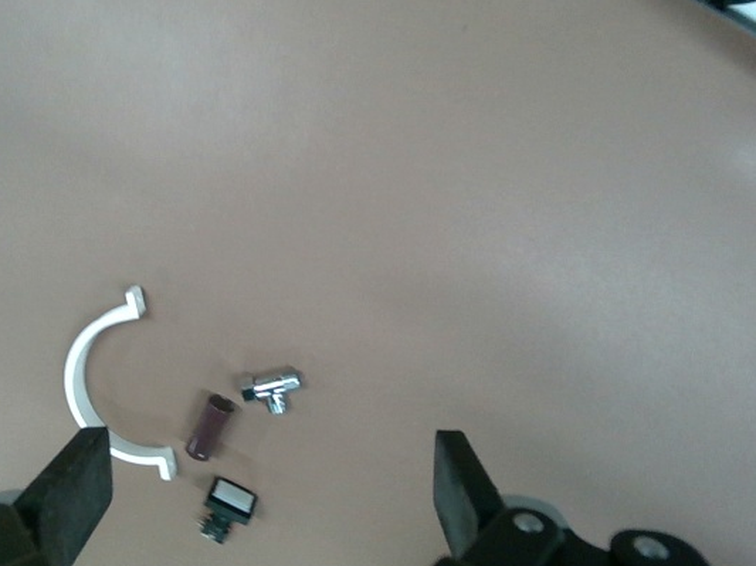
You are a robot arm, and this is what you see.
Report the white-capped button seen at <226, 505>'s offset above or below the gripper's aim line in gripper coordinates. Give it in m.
Move 0.225 meters down.
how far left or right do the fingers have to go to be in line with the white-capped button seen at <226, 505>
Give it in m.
It's 0.071 meters to the left.
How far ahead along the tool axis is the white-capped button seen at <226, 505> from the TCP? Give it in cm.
About 36.7 centimeters.
